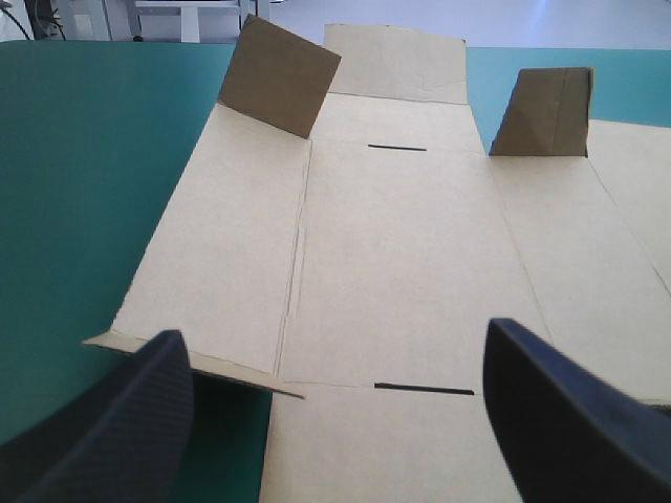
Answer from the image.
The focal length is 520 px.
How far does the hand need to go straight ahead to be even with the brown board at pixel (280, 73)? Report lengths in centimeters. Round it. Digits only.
43

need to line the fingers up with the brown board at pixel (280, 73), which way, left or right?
left

